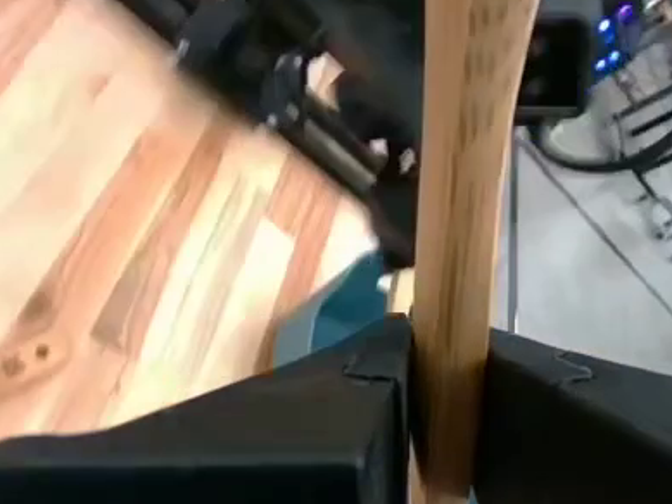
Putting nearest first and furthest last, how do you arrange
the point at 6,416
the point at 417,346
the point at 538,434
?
the point at 538,434 → the point at 417,346 → the point at 6,416

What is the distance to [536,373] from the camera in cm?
6.6

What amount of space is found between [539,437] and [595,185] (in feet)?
14.32

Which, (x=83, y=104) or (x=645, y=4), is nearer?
(x=83, y=104)

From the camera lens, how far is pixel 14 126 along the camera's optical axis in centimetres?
42.5

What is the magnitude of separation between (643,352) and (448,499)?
3933mm

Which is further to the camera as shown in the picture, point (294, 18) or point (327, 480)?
point (294, 18)

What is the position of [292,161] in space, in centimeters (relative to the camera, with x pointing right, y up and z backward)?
(-4.5, 9.8, -61.5)

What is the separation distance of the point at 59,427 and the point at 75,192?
0.17m

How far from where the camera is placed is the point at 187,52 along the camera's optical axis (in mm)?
540

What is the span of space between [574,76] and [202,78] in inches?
16.17

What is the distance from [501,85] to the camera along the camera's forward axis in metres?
0.07

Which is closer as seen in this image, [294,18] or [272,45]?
[294,18]

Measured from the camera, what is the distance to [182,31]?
540 millimetres

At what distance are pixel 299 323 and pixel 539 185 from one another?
10.227 feet

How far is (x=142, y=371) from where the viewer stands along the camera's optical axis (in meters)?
0.42

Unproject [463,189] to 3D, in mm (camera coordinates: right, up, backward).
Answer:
(17, 8, -74)

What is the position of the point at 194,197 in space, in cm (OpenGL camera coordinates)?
(-12.5, 4.8, -51.1)

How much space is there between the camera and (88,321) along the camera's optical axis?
41.1 cm

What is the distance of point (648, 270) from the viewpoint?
4121 millimetres

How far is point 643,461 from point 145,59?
0.56m

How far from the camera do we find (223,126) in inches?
22.18

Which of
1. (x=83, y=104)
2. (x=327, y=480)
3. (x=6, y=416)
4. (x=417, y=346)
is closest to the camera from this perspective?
(x=327, y=480)
